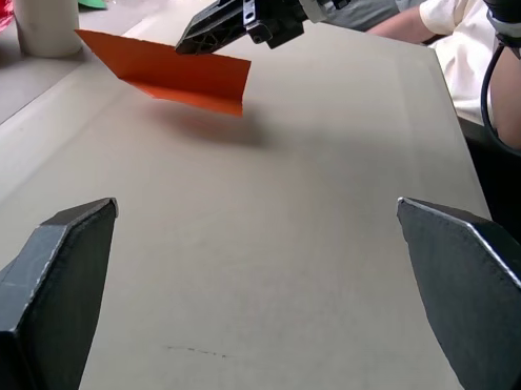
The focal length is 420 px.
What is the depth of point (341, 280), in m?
0.255
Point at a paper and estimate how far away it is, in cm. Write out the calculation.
Location: (208, 81)
Endpoints: (103, 61), (243, 88)
Size in pixels = sqrt((243 - 103)^2 + (88 - 61)^2) = 143 px
Real size: about 13.0 cm
Distance from the camera = focal length * real size / size in pixels = 420 * 13.0 / 143 = 38.2 cm
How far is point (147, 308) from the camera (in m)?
0.225
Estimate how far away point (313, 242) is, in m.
0.277
